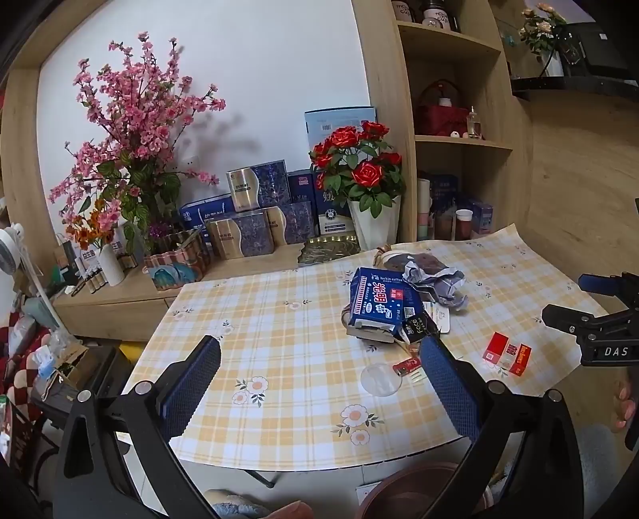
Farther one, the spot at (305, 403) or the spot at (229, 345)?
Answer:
The spot at (229, 345).
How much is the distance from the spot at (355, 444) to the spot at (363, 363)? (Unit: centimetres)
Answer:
Roughly 15.2 centimetres.
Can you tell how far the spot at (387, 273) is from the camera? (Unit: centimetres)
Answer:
Roughly 48.3 centimetres.
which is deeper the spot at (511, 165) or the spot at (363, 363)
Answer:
The spot at (511, 165).
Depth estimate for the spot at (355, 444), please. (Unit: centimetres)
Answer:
Roughly 26.7 centimetres.
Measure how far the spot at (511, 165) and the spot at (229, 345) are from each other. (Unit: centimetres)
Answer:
Roughly 101.7 centimetres.
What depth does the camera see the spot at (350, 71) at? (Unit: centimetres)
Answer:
Roughly 76.9 centimetres.
